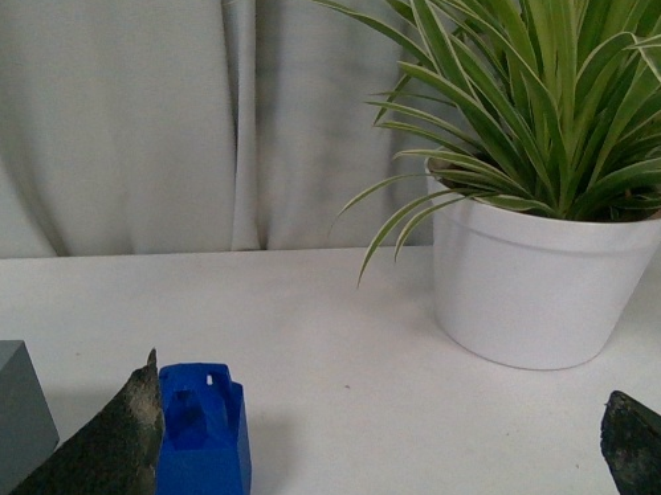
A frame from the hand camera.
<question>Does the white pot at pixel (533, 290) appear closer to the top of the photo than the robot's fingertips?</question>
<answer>yes</answer>
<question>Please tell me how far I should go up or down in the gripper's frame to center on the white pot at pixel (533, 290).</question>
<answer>down by 11.5cm</answer>
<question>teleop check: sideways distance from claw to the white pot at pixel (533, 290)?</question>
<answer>right by 13.1cm</answer>
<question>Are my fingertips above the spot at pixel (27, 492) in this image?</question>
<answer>yes</answer>
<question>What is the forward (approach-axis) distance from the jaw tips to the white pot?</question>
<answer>23.6cm</answer>
